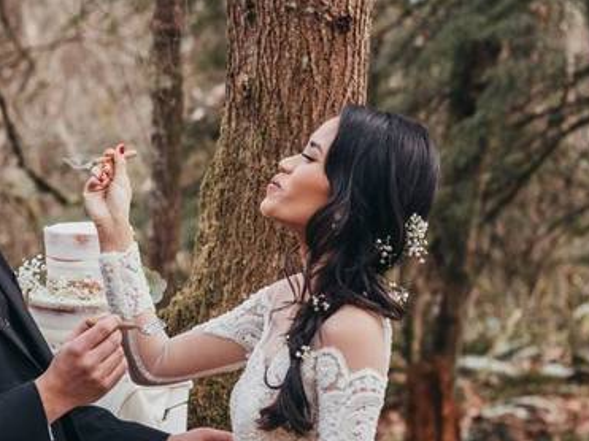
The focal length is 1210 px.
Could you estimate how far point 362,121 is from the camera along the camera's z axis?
308cm

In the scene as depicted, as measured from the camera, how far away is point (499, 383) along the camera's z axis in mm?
13492

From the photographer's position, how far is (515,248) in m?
10.9

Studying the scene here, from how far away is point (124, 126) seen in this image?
14247mm

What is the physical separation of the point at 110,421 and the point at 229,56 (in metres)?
1.37

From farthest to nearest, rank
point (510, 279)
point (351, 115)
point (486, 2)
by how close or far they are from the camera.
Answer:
point (510, 279) → point (486, 2) → point (351, 115)

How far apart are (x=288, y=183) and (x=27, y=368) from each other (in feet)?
2.67

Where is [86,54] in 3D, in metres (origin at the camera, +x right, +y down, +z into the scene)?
(-2.04, -1.62, 11.81)

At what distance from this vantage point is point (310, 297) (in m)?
3.03

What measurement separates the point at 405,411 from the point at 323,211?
7208 millimetres

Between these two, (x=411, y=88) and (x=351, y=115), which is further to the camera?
(x=411, y=88)

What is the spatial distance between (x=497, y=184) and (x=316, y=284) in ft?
21.2

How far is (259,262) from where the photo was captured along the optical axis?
3971 millimetres

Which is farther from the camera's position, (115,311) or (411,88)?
(411,88)

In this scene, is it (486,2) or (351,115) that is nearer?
(351,115)

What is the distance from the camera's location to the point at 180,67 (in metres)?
7.27

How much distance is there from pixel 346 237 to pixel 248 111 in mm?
1052

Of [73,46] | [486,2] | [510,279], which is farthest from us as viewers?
[73,46]

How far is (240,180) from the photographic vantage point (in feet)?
13.1

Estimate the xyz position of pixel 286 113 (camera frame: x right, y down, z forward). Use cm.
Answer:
(-3, -35, 392)

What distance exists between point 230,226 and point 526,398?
352 inches

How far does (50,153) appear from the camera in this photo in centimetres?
1172

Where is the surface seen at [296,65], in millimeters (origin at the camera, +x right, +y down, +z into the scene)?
(4, -497, 3899)
